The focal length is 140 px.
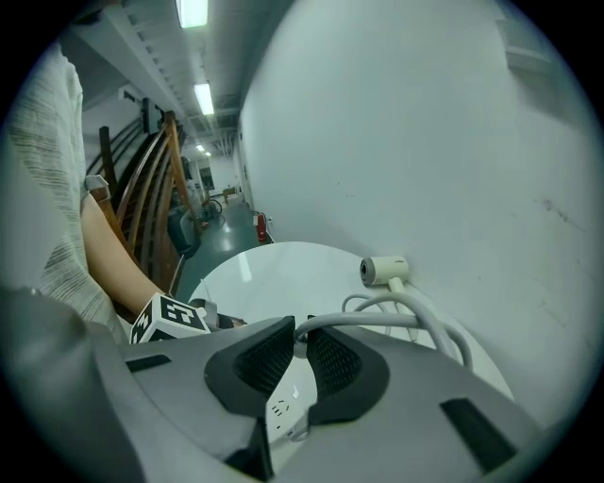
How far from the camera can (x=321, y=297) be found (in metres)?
0.335

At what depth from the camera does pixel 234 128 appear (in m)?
2.675

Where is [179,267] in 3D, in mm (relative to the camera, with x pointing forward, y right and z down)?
(1430, -1530, 289)

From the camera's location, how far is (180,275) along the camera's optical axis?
1391 mm

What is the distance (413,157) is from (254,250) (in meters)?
0.572

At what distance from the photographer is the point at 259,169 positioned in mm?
1592

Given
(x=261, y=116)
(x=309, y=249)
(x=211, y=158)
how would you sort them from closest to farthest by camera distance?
(x=309, y=249), (x=261, y=116), (x=211, y=158)

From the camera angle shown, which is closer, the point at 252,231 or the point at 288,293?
the point at 288,293

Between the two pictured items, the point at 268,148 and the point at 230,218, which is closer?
the point at 268,148

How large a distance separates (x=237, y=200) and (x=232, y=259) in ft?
12.790

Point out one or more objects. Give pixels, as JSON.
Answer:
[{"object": "cable", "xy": [397, 317]}]

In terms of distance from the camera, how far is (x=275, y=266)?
0.448 m

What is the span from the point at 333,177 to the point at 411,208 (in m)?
0.319

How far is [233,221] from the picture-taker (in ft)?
8.964

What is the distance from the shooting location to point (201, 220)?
8.420 feet

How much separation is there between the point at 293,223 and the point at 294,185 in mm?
280

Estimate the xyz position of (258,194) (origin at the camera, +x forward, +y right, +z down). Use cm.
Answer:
(200.4, -66.6, -74.1)

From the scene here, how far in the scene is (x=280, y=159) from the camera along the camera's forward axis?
93.8 cm
